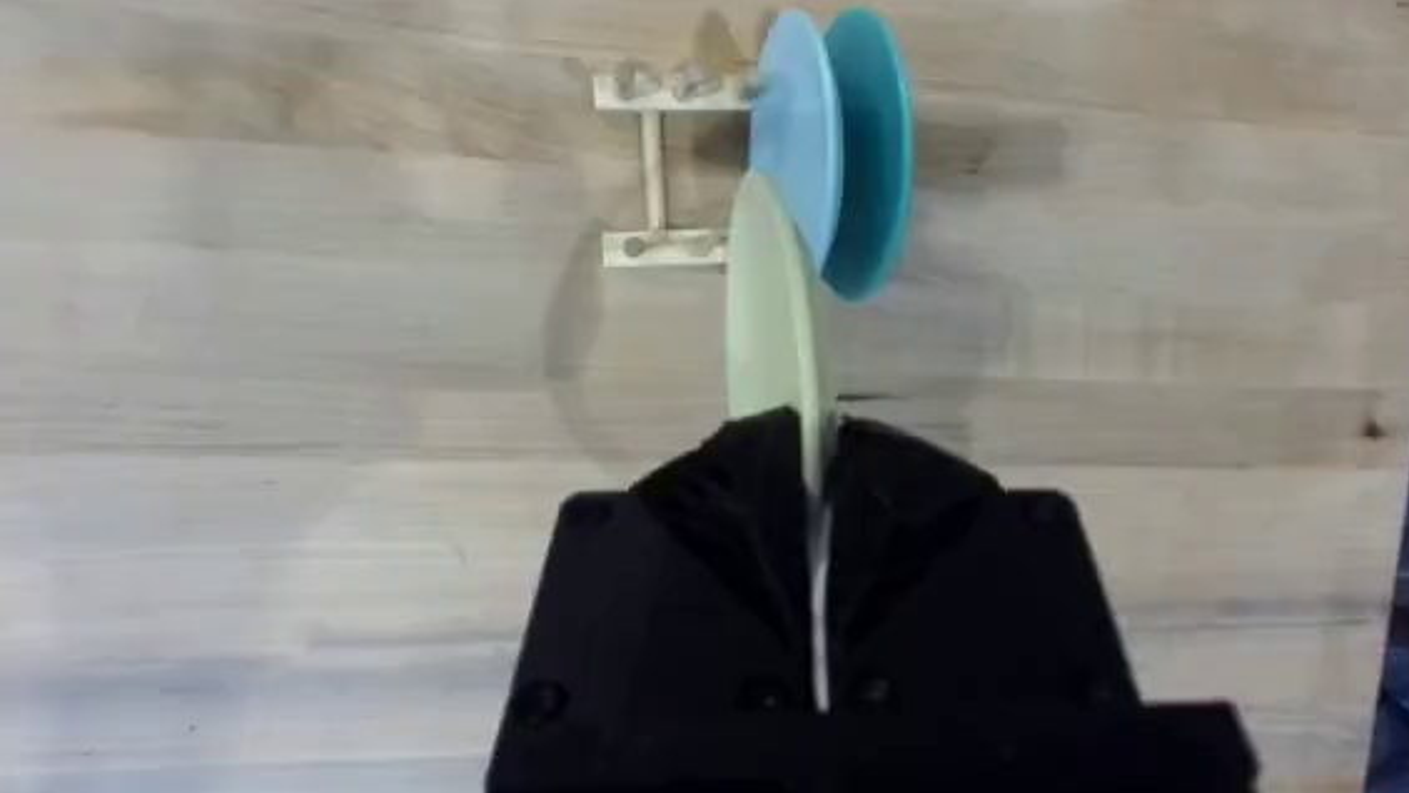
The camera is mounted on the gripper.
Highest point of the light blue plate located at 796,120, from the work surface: 11.2 centimetres
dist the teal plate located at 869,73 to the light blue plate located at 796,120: 3.3 centimetres
